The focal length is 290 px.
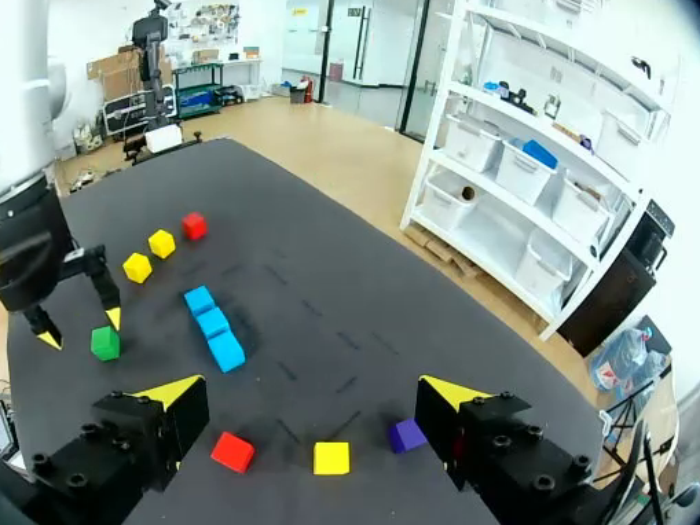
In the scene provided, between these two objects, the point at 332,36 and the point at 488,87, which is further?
the point at 332,36

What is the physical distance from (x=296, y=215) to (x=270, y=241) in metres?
0.09

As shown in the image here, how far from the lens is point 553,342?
1322mm

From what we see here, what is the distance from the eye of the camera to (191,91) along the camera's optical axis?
2626mm

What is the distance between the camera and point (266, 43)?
10.034 ft

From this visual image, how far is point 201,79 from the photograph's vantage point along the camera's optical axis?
2.83 meters

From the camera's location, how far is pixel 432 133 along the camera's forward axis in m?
1.38

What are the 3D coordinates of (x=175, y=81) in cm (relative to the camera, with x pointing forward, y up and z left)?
(254.8, 225.7, 203.0)

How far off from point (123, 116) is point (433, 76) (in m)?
3.38

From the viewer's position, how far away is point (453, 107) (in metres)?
1.58

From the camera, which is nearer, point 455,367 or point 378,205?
point 455,367

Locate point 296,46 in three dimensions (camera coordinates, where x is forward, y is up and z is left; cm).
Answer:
(323.6, 309.7, 66.4)

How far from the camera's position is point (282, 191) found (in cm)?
57.8

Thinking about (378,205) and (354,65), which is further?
(354,65)

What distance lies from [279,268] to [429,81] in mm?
3195

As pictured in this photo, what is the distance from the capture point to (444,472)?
24.4 centimetres

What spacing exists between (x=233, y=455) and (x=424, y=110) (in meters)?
3.49
